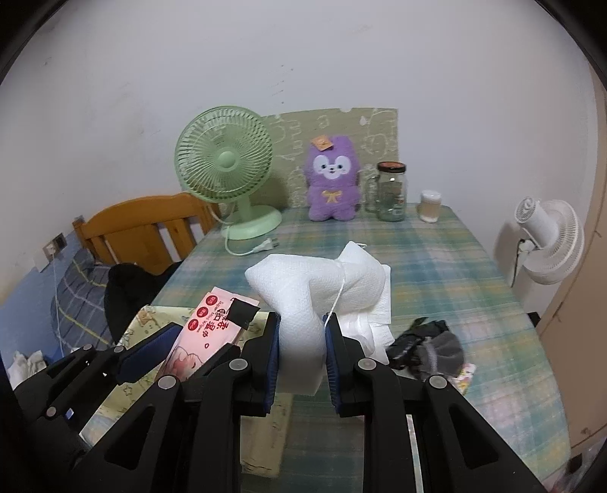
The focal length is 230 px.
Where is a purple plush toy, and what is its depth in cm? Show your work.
Position in the image: (334, 195)
Endpoints: (306, 178), (356, 177)
Size in pixels = √((356 − 306)² + (178 − 177)²) = 50 px
Physical size ≈ 12.5 cm
Depth = focal length × physical size ÷ size in pixels = 230 × 12.5 ÷ 50 = 57.5 cm
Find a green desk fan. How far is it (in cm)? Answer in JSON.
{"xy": [224, 149], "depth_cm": 40.9}
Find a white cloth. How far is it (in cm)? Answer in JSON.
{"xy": [302, 288], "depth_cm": 10.6}
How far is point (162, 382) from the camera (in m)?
0.064
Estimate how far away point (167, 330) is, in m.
0.125
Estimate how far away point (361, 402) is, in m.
0.065
